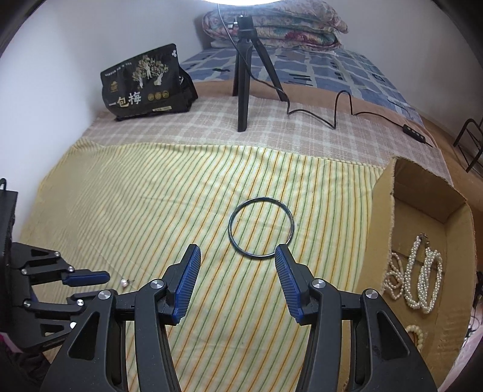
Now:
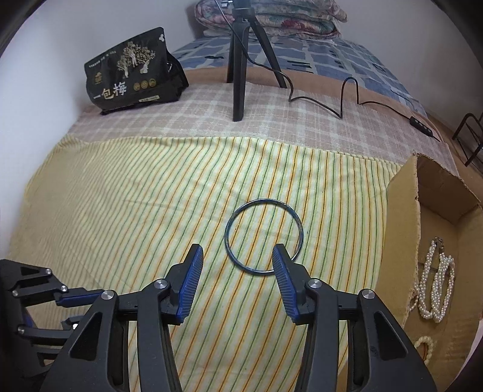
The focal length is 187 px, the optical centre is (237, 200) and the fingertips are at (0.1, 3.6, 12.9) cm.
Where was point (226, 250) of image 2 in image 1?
[229, 238]
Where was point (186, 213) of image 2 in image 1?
[196, 208]
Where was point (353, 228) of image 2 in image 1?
[339, 222]
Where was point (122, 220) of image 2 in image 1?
[139, 214]
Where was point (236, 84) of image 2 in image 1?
[240, 99]
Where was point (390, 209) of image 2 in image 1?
[374, 206]
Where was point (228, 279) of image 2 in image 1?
[230, 262]
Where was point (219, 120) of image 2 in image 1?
[225, 131]
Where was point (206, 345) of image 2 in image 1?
[208, 320]
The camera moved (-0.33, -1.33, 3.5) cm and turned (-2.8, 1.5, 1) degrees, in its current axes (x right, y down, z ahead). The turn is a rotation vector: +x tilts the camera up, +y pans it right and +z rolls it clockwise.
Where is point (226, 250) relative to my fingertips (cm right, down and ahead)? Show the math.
Same point in image 1: (229, 238)
Lens distortion: small
With the camera's turn undone = (229, 238) rotated by (2.8, -1.5, -1) degrees = (225, 229)
Shift in y = 229 - 250 = -21 px
Pixels from centre = 229 - 200 = 29 px
Depth = (focal length · move down - pixels from centre · move ahead) / shift = (187 · (-1.33) - 29 · 3.5) / (-21) = (-248.71 - 101.5) / (-21) = -350.21 / (-21) = 16.7 cm
Right of the camera = (x - centre x) · depth / focal length = (226 - 237) · 16.7 / 187 = -1.0 cm
Down from the camera = (y - centre y) · depth / focal length = (250 - 200) · 16.7 / 187 = 4.5 cm
Offset = (right, down, depth) - fingertips = (-1.0, 4.5, 16.7) - (0.1, 3.6, 12.9) = (-1.1, 0.9, 3.8) cm
Between the fingers? no
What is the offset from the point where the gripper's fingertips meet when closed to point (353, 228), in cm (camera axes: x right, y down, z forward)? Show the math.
Same point in image 1: (339, 222)
Lens distortion: too large to triangulate
Depth ≈ 15.3 cm
Right of the camera ≈ 11.1 cm
Down from the camera ≈ 2.7 cm
Offset = (right, down, depth) - fingertips = (11.1, 2.7, 15.3) - (0.1, 3.6, 12.9) = (11.0, -0.9, 2.4) cm
Between the fingers? no
